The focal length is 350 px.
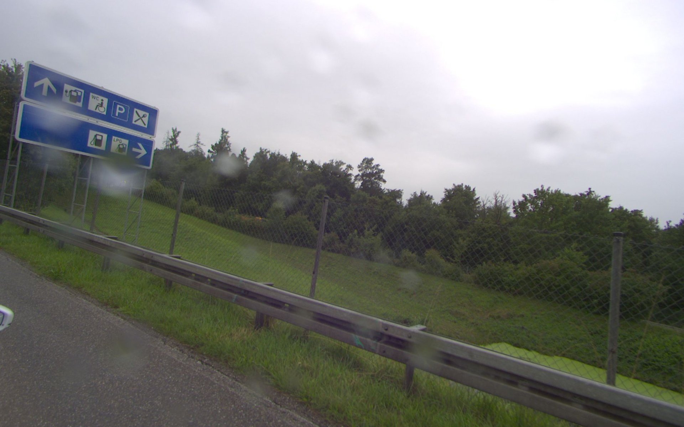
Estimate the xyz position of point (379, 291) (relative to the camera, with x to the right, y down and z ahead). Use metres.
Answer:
(4.06, 7.31, 39.19)

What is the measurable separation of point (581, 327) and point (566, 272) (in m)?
5.61

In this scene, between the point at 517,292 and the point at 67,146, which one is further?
the point at 517,292

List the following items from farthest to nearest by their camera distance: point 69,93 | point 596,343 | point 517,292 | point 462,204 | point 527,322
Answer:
1. point 462,204
2. point 517,292
3. point 527,322
4. point 596,343
5. point 69,93

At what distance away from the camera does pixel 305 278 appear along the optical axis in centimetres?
3821

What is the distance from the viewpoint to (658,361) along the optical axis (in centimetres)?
2599

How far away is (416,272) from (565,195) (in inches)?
1137

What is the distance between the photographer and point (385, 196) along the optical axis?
71100mm

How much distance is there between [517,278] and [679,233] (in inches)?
1019

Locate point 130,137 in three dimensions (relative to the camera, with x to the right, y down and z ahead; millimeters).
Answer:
(-8698, -3372, 14373)

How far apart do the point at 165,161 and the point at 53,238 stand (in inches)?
357

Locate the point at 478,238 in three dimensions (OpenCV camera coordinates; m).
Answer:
(21.94, 2.37, 57.32)

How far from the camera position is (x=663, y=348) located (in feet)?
86.8

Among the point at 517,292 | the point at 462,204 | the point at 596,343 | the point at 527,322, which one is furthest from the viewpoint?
the point at 462,204

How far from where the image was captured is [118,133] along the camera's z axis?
13983 millimetres

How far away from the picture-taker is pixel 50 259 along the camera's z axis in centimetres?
655

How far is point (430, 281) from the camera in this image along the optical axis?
40094mm

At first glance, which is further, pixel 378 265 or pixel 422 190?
pixel 422 190

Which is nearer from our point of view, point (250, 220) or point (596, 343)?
point (596, 343)

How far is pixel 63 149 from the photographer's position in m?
12.5

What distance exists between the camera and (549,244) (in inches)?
1949

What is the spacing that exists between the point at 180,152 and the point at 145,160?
1406mm

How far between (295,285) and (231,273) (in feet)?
23.8
